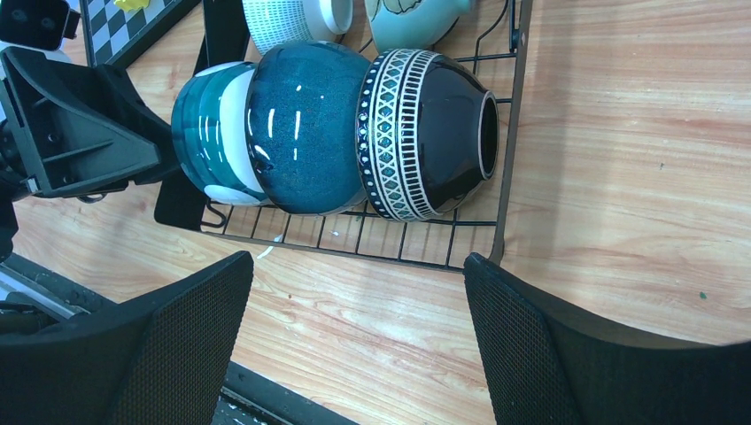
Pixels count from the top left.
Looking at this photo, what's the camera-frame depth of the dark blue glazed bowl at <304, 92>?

Approx. 211 mm.

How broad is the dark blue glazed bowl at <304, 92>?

Approx. 62 mm.

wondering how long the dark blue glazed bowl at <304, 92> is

Approx. 103 mm.

